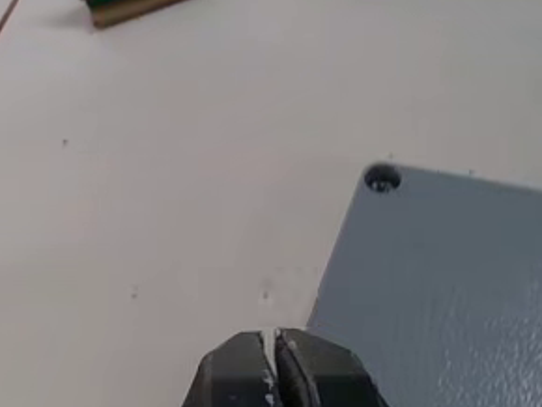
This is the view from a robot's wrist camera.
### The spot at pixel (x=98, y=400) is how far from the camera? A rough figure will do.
19 cm

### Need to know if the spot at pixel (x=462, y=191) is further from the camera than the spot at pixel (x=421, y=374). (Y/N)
Y

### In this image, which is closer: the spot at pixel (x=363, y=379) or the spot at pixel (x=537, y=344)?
the spot at pixel (x=363, y=379)

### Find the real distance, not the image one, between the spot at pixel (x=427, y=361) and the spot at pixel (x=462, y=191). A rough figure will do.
4 cm

